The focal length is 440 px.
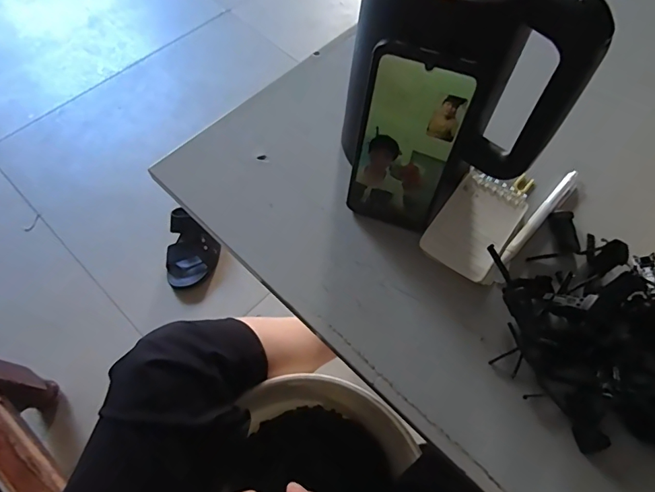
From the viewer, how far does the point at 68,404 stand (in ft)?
2.895

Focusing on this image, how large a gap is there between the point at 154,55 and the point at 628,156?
1.295m

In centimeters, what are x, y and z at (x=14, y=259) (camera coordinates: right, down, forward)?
(-70.9, 3.0, 101.5)

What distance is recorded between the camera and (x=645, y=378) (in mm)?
341

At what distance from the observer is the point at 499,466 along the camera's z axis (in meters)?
0.336

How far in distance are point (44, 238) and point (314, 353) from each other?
30.97 inches

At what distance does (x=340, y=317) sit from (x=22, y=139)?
1178 mm

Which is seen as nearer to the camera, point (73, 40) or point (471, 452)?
point (471, 452)

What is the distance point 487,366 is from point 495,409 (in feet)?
0.112

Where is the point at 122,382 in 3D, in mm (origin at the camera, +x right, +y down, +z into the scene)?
(-214, 143, 466)

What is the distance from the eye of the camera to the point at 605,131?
76.8 cm

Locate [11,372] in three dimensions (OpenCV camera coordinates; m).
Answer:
(-0.509, 0.204, 0.722)

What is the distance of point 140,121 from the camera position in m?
1.213

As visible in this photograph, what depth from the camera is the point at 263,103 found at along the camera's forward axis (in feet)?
1.608

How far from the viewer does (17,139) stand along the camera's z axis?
46.12 inches

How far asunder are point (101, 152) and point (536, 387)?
1169 millimetres

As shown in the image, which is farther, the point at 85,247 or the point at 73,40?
the point at 73,40

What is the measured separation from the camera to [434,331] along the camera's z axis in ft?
1.258

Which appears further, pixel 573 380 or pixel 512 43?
pixel 573 380

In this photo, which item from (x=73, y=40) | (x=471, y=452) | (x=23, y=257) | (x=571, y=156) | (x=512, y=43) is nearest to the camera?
(x=512, y=43)

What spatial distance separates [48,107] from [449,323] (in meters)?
1.274

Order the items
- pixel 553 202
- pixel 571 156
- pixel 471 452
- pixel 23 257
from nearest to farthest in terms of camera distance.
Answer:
pixel 471 452, pixel 553 202, pixel 571 156, pixel 23 257

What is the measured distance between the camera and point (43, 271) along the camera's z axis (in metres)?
1.004
